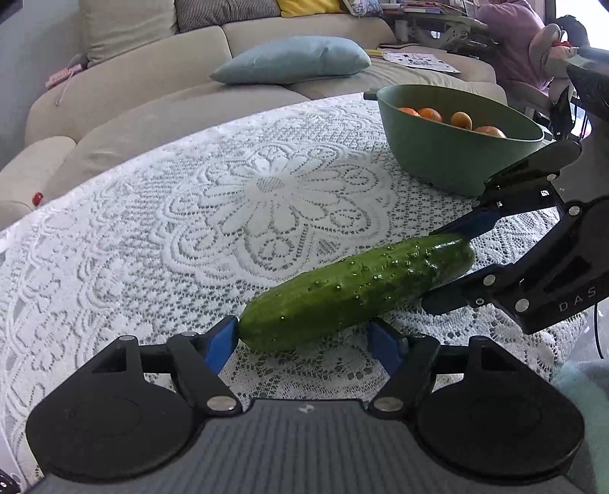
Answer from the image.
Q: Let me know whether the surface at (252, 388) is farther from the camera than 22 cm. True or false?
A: False.
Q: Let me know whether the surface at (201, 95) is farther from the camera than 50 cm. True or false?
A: True.
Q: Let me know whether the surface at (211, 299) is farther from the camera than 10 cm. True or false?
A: True.
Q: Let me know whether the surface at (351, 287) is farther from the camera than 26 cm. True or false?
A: False.
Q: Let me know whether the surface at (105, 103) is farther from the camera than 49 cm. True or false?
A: True.
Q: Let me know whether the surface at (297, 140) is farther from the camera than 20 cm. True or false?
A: True.
